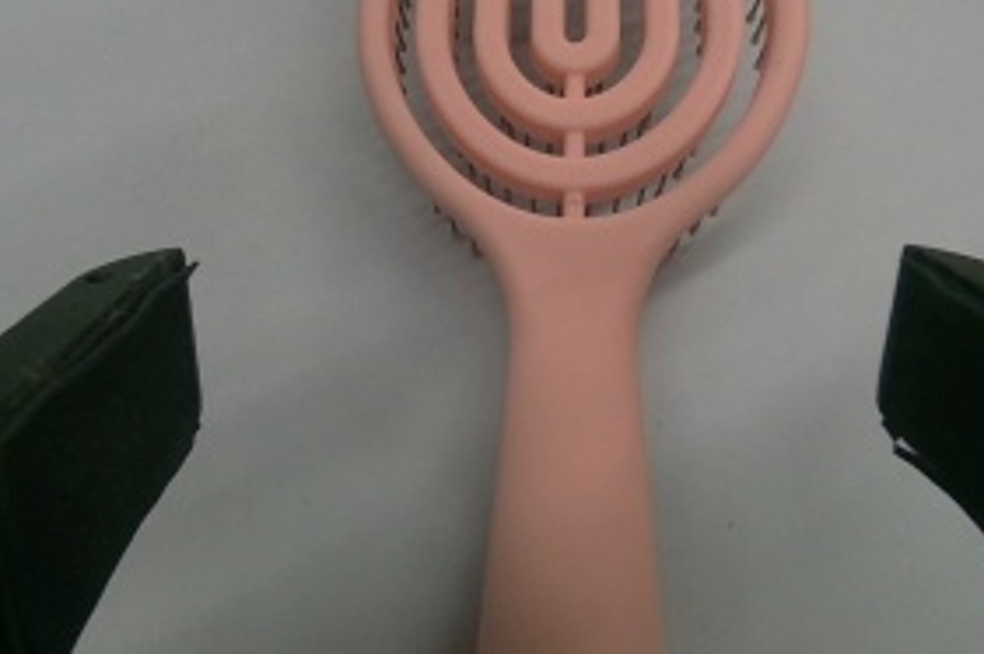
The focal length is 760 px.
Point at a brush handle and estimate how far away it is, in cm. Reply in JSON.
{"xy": [569, 568], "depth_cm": 9.7}
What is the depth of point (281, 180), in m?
0.151
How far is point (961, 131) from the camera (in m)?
0.155
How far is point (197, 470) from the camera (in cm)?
13.2
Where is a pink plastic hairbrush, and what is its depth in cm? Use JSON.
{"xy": [586, 15], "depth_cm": 13.0}
